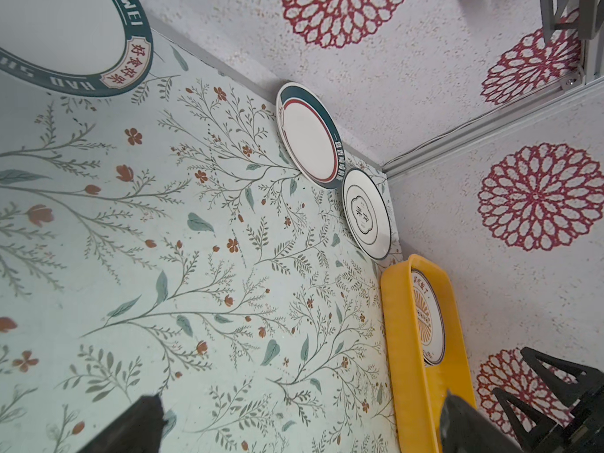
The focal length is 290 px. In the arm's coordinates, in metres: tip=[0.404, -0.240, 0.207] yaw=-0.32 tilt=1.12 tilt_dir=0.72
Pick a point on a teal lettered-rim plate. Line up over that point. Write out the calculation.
Teal lettered-rim plate: pixel (25, 25)
Spot straight below the gripper: (99, 397)
Error right in the picture ≈ -0.119 m
Error up in the picture ≈ 0.260 m
Picture right, in the arm's axes = (cos(yaw), sin(yaw)) = (cos(-0.32), sin(-0.32)) = (0.949, -0.315)
Picture up, in the arm's axes = (-sin(yaw), cos(yaw)) = (0.315, 0.949)
Move = error right × picture right + error up × picture up = -0.119 × (0.949, -0.315) + 0.260 × (0.315, 0.949) = (-0.031, 0.284) m
Target = tip + move = (0.404, -0.240) + (-0.031, 0.284) = (0.373, 0.044) m
Length of the move = √((-0.031)² + 0.284²) = 0.286 m
Lined up already (within 0.02 m)? 0.286 ≥ 0.02, so no
